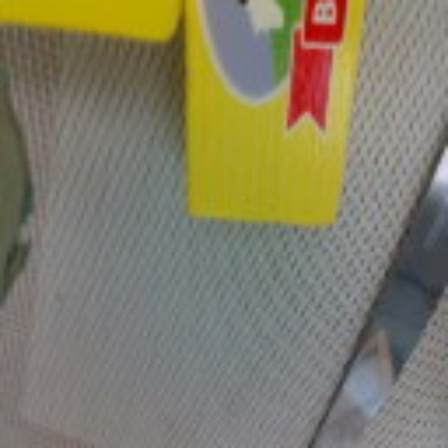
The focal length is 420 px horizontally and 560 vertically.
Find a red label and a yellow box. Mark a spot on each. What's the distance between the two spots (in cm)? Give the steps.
Red label: at (327, 22), depth ~ 7.9 cm
Yellow box: at (271, 82), depth ~ 8.1 cm
Offset across the image ~ 1.2 cm
Depth offset = 8.1 - 7.9 = 0.2 cm
Total distance = sqrt(offset across the image**2 + depth offset**2) = sqrt(1.2**2 + 0.2**2) = 1.2 cm
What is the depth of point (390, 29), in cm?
9.8
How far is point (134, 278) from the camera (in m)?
0.12
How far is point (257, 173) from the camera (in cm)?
8.7
